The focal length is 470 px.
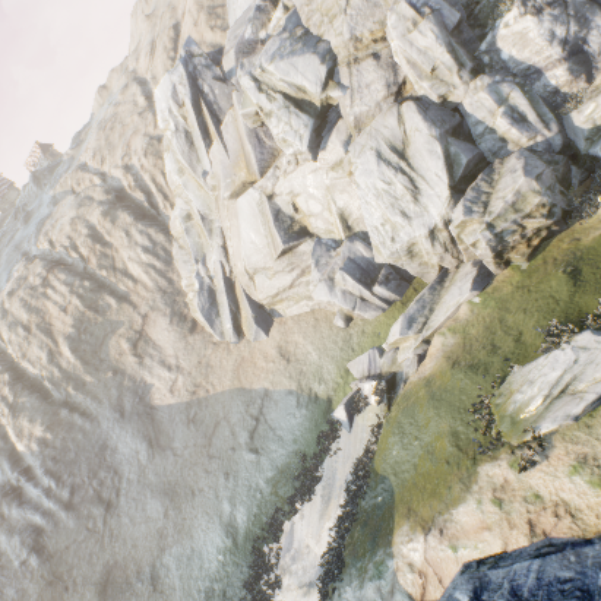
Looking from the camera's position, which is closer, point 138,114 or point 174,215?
point 174,215

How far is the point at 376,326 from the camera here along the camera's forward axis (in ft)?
68.2

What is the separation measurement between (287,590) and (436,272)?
541 inches

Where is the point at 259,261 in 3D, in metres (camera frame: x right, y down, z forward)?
(-2.27, -2.14, 26.15)

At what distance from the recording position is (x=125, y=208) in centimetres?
3941

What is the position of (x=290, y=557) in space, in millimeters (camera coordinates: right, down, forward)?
(-406, 10280, 18245)

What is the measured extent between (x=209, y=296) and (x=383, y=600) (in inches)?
804

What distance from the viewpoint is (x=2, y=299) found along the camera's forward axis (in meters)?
44.0

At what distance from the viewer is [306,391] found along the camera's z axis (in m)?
22.4

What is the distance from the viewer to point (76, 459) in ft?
98.4

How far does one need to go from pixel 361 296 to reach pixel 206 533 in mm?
13710

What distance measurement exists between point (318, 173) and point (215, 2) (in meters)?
25.6

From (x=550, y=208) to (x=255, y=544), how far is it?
17.4m

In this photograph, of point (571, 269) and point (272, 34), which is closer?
point (571, 269)

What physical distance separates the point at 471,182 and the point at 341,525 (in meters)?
13.7

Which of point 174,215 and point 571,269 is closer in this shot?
point 571,269

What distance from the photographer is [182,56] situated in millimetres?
27176

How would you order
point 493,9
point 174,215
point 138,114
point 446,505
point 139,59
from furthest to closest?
point 139,59
point 138,114
point 174,215
point 493,9
point 446,505

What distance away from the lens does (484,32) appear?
17.0 m

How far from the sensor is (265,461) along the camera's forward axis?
22110 millimetres

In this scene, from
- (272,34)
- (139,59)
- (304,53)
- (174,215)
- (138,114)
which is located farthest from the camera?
(139,59)

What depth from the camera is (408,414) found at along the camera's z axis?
1593 cm

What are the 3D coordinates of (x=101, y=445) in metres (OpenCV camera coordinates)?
(-12.81, 9.38, 30.03)
